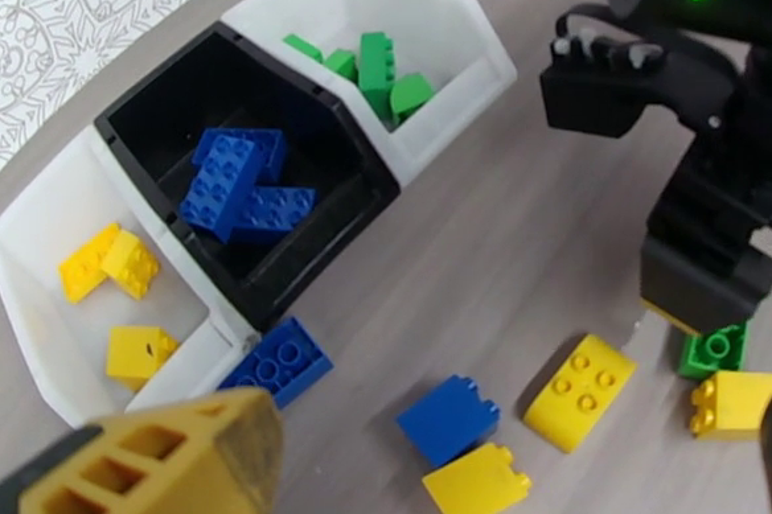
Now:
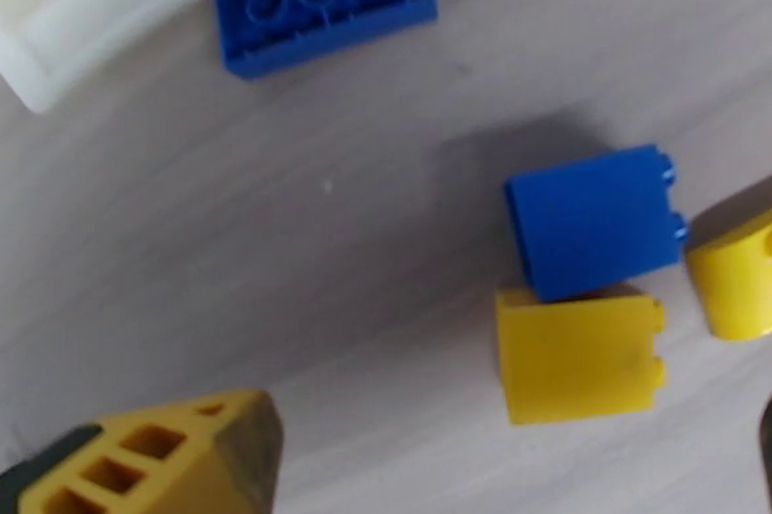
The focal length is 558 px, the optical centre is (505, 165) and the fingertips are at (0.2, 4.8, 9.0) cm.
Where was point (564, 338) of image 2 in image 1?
[459, 478]
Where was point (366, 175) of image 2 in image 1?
[335, 455]
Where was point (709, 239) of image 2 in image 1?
[532, 405]
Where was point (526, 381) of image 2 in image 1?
[452, 507]
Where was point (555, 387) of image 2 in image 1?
[469, 504]
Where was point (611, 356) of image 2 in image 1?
[488, 478]
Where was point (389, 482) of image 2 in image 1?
out of view
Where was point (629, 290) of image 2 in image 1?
[479, 442]
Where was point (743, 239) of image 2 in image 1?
[539, 394]
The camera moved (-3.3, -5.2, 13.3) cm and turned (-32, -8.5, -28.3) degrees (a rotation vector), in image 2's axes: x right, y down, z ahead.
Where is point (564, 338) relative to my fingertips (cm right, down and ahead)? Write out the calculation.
Match in image 1: (459, 478)
Lens distortion: too large to triangulate
Depth ≈ 13.2 cm
Right of the camera ≈ 1.5 cm
Down from the camera ≈ 4.3 cm
Offset = (right, down, depth) - fingertips = (1.5, 4.3, 13.2) - (0.2, 4.8, 9.0) = (1.3, -0.5, 4.2) cm
Between the fingers? no
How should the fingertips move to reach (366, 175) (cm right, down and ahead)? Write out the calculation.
Match in image 1: (335, 455)
Lens distortion: too large to triangulate
Depth ≈ 16.3 cm
Right of the camera = (x - centre x) * depth / focal length = (366 - 505) * 16.3 / 558 = -4.1 cm
Down from the camera = (y - centre y) * depth / focal length = (175 - 165) * 16.3 / 558 = 0.3 cm
Offset = (right, down, depth) - fingertips = (-4.1, 0.3, 16.3) - (0.2, 4.8, 9.0) = (-4.3, -4.5, 7.3) cm
Between the fingers? no
